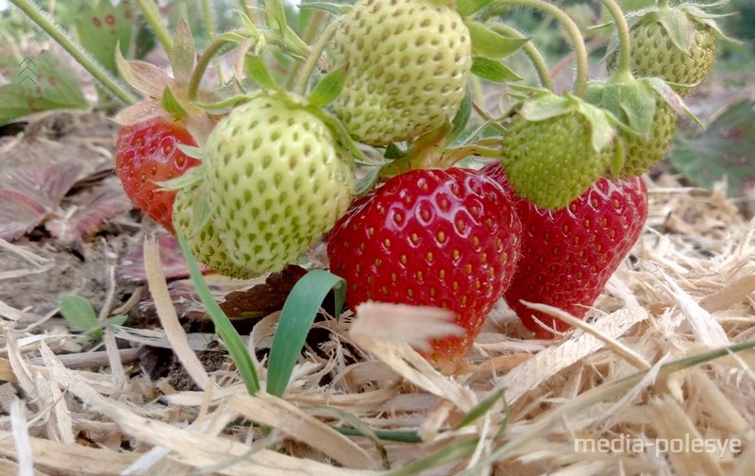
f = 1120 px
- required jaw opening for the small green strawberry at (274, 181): 2.7 cm.
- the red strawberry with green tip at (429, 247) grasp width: 3.5 cm.
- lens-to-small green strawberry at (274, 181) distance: 19.1 cm.
